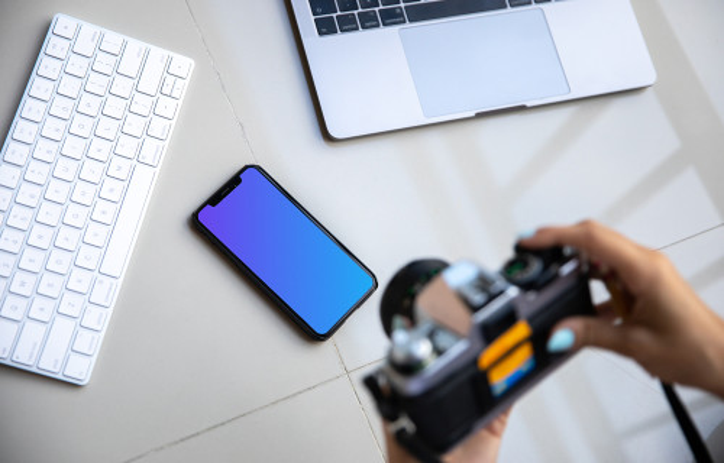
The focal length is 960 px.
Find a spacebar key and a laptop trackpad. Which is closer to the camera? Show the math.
Spacebar key: pixel (128, 222), depth ≈ 75.6 cm
Laptop trackpad: pixel (484, 62), depth ≈ 85.0 cm
Depths: 75.6 < 85.0
Closer: spacebar key
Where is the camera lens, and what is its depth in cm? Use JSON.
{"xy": [407, 290], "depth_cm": 69.9}
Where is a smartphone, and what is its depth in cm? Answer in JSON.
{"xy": [285, 252], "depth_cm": 77.6}
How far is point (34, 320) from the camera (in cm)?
72.4
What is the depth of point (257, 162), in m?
0.802
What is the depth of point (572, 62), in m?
0.869
